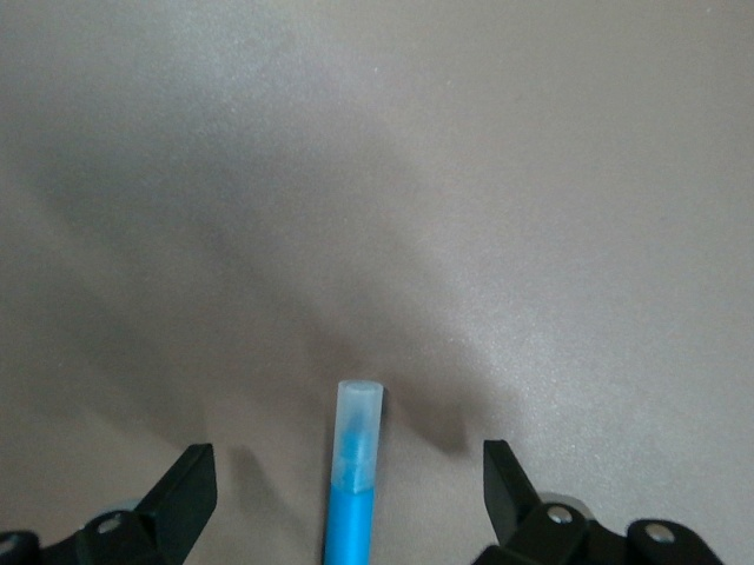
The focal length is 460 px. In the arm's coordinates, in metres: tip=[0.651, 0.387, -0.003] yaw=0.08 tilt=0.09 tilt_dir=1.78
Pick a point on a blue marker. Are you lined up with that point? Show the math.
Blue marker: pixel (355, 472)
Going straight down, the gripper lands at: (349, 450)
Offset right in the picture ≈ 0.003 m
Offset up in the picture ≈ -0.003 m
Picture right, in the arm's axes = (cos(yaw), sin(yaw)) = (cos(0.08), sin(0.08)) = (0.997, 0.080)
Picture up, in the arm's axes = (-sin(yaw), cos(yaw)) = (-0.080, 0.997)
Move = offset right × picture right + offset up × picture up = 0.003 × (0.997, 0.080) + (-0.003) × (-0.080, 0.997) = (0.003, -0.003) m
Goal = tip + move = (0.651, 0.387) + (0.003, -0.003) = (0.654, 0.384) m
Length of the move = √(0.003² + (-0.003)²) = 0.004 m
Lined up (within 0.02 m)? 0.004 < 0.02, so yes
